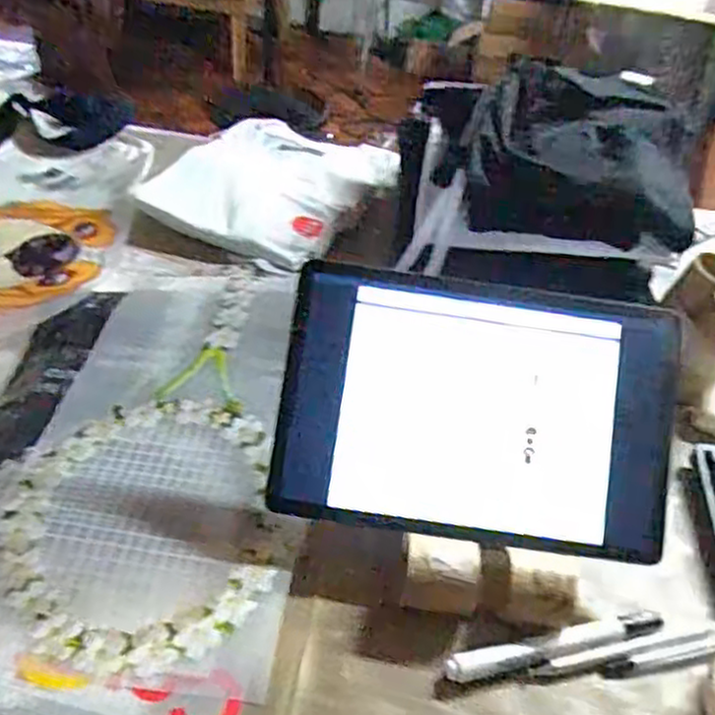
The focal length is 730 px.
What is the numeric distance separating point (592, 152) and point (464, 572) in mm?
357

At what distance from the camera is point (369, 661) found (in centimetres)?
42.7

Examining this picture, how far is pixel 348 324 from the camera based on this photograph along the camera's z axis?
475mm

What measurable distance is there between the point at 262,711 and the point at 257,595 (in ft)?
0.221

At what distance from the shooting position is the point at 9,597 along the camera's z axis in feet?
1.408

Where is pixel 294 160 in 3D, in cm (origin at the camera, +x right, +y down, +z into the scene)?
(-7.6, -24.0, 88.9)

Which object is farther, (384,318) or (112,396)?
(112,396)

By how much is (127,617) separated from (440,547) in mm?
189

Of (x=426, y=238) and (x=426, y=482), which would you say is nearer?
(x=426, y=482)

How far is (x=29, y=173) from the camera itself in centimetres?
83.3

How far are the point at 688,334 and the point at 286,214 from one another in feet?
1.369

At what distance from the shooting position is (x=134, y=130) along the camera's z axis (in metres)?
0.906

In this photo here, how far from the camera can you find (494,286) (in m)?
0.602

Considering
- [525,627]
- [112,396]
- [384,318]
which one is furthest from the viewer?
[112,396]

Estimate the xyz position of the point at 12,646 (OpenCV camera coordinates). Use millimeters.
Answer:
(-194, 162, 411)

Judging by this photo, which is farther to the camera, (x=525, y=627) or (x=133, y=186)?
(x=133, y=186)

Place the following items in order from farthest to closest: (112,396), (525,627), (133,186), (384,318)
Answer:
(133,186), (112,396), (384,318), (525,627)

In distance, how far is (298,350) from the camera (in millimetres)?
470

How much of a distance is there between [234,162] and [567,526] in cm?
60.4

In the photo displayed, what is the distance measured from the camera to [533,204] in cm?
59.0

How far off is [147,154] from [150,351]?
0.380 metres

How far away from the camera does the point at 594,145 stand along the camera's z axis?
23.43 inches

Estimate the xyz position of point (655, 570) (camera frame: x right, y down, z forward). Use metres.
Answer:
(0.205, 0.147, 0.503)
